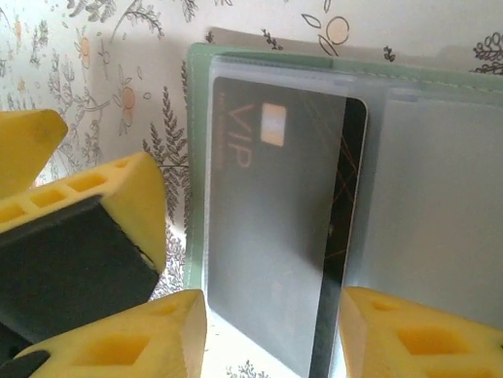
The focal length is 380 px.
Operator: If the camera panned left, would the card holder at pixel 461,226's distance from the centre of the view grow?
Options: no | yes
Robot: yes
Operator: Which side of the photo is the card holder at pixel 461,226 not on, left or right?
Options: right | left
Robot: left
